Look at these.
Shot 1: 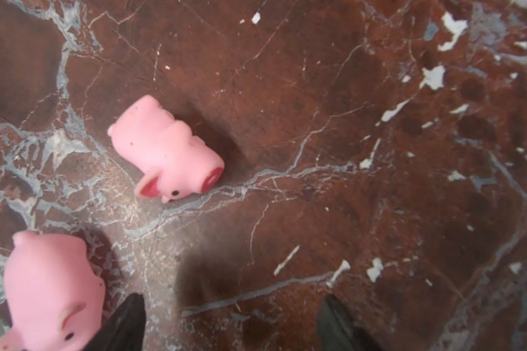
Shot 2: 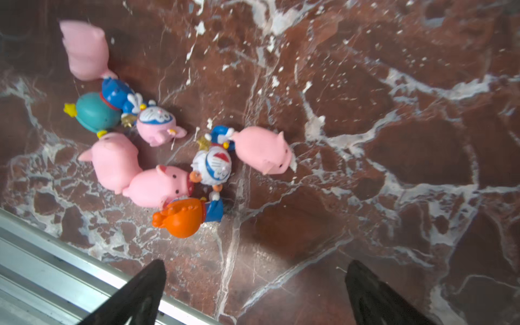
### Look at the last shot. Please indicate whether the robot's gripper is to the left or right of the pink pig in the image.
right

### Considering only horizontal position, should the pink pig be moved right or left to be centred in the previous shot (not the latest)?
right

